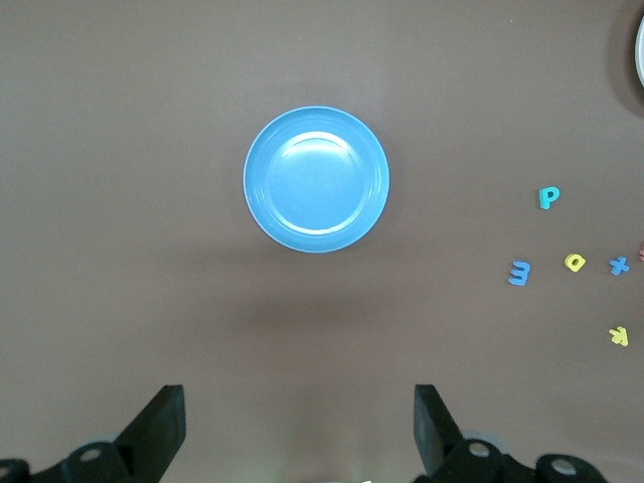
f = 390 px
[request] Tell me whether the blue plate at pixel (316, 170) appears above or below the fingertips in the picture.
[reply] In the picture, the blue plate at pixel (316, 170) is above the fingertips.
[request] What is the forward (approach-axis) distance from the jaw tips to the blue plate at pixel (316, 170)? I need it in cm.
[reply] 39.2 cm more.
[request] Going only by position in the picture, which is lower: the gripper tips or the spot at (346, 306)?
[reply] In the picture, the gripper tips appear lower than the spot at (346, 306).
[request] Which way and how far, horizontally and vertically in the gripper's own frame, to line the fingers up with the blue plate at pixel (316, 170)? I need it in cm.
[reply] The gripper should go 0.2 cm to the left and 13.3 cm up.
